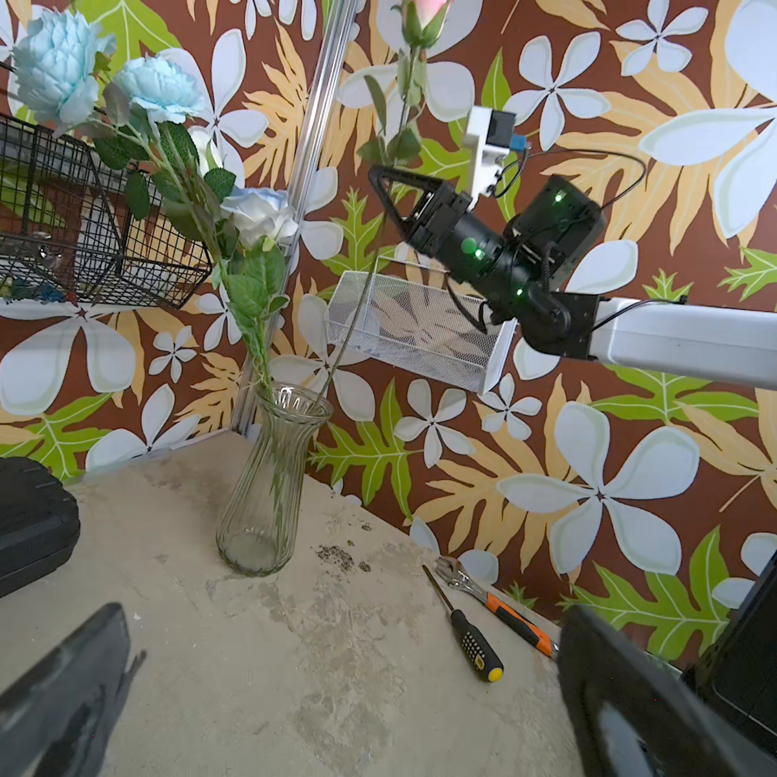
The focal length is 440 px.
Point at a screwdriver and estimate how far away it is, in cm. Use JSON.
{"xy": [483, 659], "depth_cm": 50.8}
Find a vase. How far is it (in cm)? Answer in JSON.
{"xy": [258, 522], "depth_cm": 53.0}
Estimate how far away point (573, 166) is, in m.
0.630
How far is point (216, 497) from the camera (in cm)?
66.9
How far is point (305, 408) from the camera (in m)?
0.549
